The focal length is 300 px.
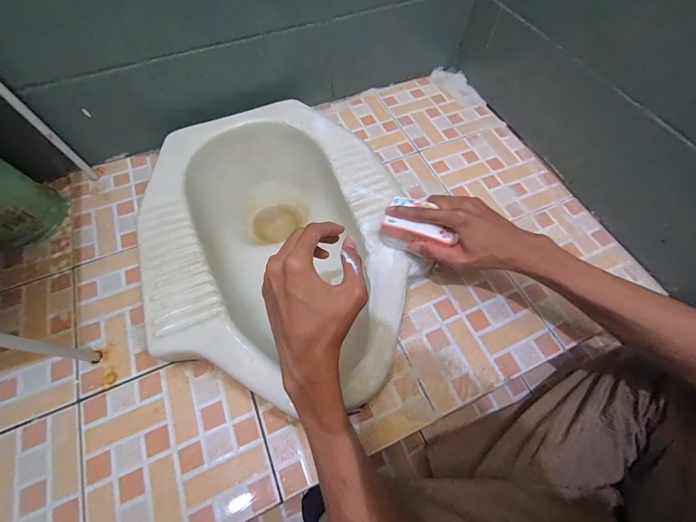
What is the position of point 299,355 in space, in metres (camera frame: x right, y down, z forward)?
(-0.042, 0.081, 0.260)

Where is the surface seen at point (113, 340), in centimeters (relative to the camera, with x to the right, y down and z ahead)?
(-32.0, 10.9, 41.4)

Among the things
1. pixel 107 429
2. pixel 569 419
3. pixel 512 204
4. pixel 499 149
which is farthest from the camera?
pixel 499 149

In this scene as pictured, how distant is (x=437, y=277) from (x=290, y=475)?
0.320m

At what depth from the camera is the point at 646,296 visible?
325 millimetres

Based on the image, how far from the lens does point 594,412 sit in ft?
1.347

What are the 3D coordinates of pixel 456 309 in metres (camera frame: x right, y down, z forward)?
(0.157, 0.071, 0.437)

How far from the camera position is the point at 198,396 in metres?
0.385

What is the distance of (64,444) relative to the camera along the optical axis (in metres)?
0.360

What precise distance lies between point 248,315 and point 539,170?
56.7 cm

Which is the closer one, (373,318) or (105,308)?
(373,318)

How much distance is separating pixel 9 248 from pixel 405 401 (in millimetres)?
639

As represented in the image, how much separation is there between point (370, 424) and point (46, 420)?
396mm

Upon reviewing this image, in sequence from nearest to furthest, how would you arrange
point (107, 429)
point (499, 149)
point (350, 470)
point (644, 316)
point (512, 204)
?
point (350, 470) → point (644, 316) → point (107, 429) → point (512, 204) → point (499, 149)

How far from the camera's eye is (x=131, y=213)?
509mm

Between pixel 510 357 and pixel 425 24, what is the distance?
0.657 meters

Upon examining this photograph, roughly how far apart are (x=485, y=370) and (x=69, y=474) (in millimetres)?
512

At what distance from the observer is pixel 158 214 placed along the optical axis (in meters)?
0.451

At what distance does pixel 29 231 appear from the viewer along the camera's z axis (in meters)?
0.474

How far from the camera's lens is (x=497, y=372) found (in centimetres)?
39.7

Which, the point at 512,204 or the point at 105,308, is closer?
the point at 105,308

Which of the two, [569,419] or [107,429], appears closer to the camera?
[107,429]

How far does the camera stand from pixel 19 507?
33.1cm
